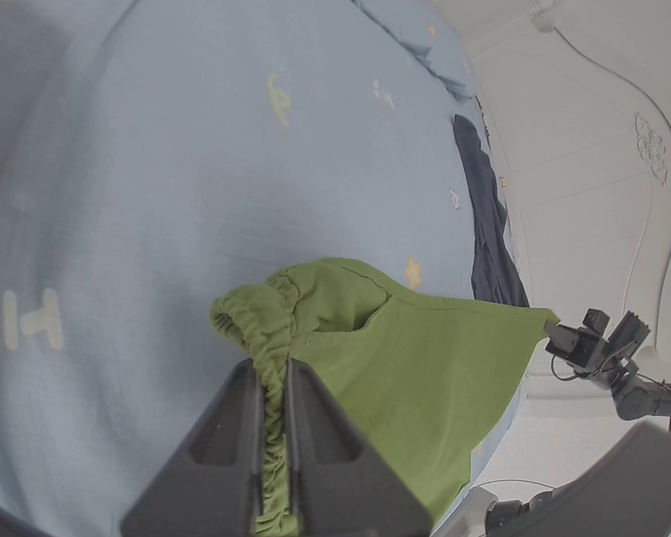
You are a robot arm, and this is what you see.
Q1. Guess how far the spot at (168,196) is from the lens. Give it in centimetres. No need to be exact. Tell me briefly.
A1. The camera sees the spot at (168,196) at a depth of 12 cm.

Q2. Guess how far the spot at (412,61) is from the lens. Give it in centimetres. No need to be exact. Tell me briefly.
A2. The camera sees the spot at (412,61) at a depth of 47 cm.

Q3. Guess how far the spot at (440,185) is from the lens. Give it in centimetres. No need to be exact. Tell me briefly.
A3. The camera sees the spot at (440,185) at a depth of 41 cm.

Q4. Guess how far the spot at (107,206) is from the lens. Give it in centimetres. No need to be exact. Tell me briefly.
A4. The camera sees the spot at (107,206) at a depth of 10 cm.

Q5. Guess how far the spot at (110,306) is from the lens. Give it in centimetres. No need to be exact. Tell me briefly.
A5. The camera sees the spot at (110,306) at a depth of 10 cm.

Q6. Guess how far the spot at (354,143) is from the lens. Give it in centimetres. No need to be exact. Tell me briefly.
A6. The camera sees the spot at (354,143) at a depth of 25 cm.

